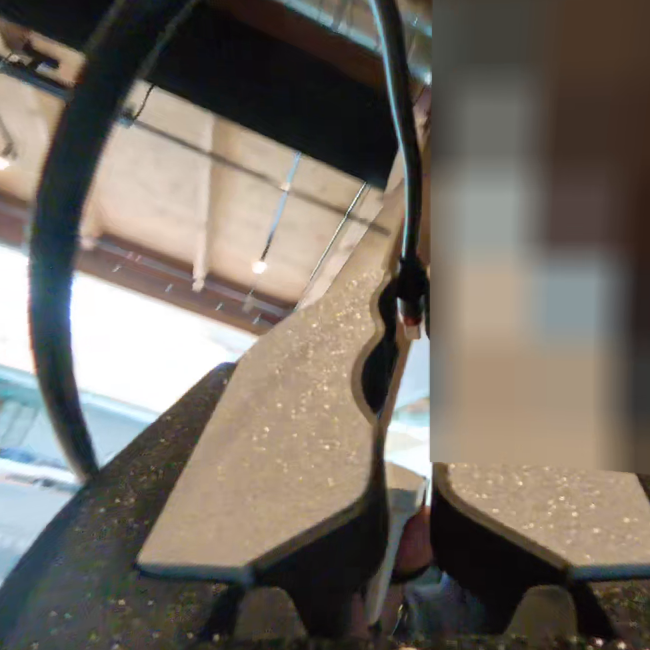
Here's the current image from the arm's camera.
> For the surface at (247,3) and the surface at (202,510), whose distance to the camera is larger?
the surface at (247,3)
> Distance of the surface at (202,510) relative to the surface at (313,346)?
1.4 in
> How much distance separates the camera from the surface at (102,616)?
2.5 in
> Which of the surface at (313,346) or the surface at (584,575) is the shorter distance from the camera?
the surface at (584,575)
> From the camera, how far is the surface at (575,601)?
2.2 in
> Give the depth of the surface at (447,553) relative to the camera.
2.8 in
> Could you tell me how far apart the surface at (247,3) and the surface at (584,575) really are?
111.0 in
